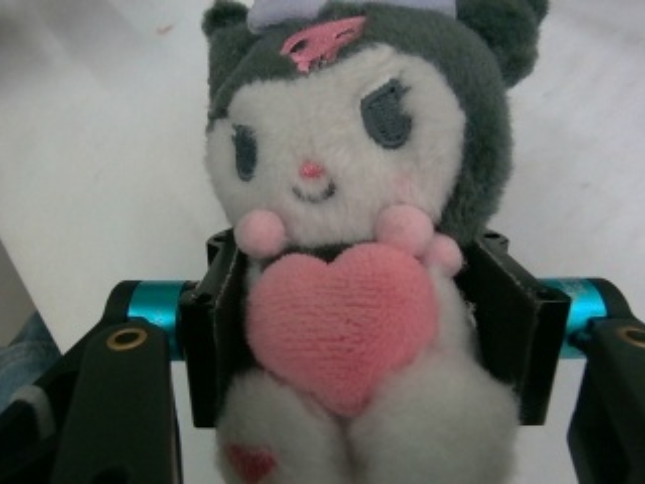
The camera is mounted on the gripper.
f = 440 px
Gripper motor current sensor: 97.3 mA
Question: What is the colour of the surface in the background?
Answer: White or light grey.

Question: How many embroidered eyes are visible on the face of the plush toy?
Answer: Two eyes.

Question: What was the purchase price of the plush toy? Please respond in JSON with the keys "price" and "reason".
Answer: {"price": null, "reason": "The purchase price cannot be determined from the photo."}

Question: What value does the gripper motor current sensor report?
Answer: The gripper motor current sensor reports 97.3 mA.

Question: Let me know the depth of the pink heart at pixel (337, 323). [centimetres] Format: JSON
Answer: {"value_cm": 6.8}

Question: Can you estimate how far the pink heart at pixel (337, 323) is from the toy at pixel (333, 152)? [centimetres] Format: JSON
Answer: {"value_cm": 3.0}

